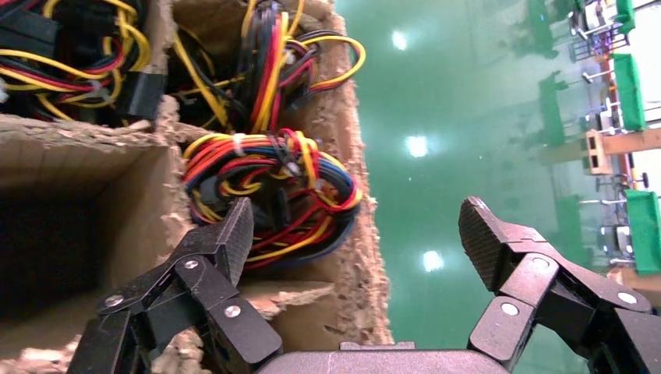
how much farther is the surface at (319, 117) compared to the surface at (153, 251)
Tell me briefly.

Just about 48 millimeters.

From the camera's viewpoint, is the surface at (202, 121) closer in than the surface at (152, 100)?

No

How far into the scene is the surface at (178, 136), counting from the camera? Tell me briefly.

Depth: 157 millimeters.

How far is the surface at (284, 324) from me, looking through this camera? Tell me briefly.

It's roughly 237 millimeters from the lens.

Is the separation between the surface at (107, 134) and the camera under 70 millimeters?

No

